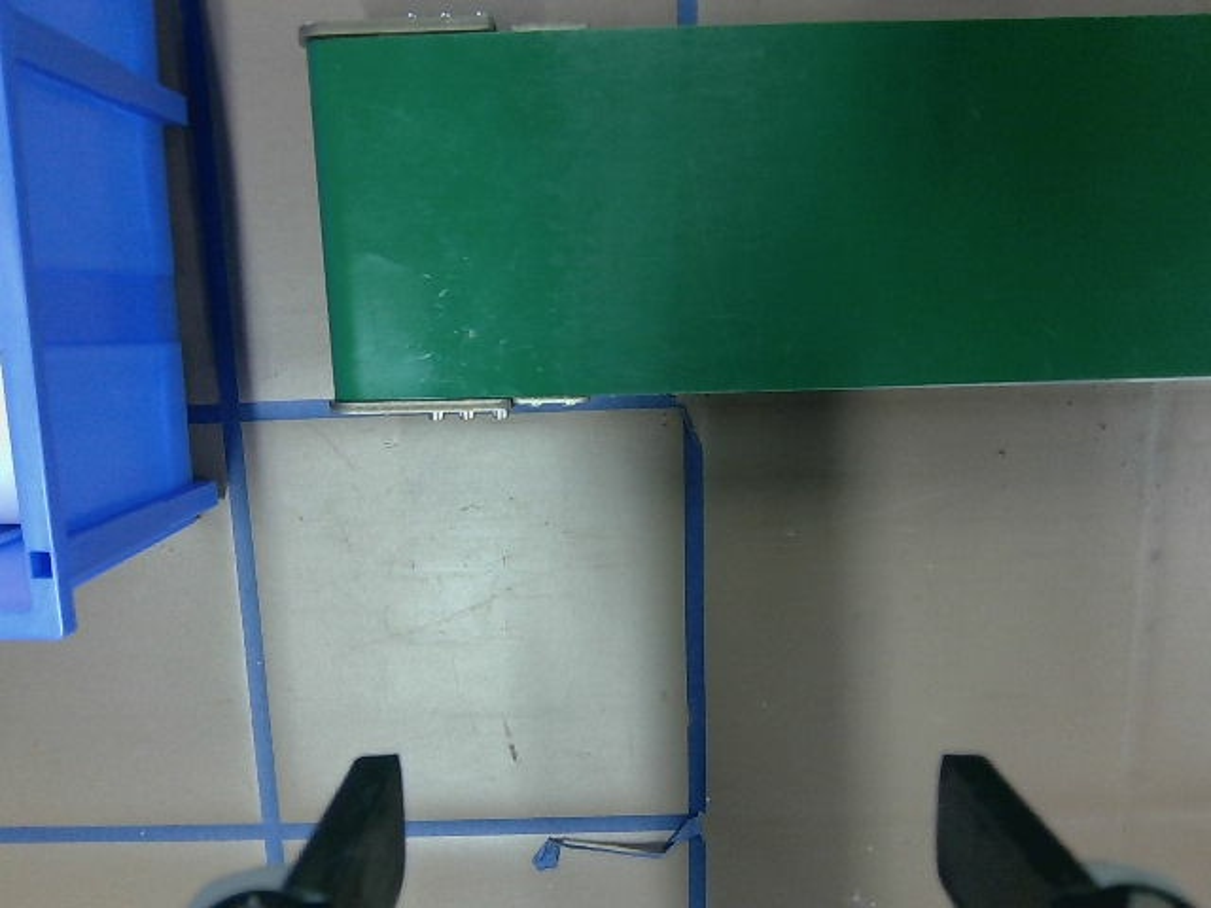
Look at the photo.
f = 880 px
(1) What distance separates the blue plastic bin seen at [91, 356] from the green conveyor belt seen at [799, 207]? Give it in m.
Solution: Best guess: 0.304m.
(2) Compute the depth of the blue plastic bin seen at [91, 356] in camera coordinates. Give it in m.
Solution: Depth: 0.366m.
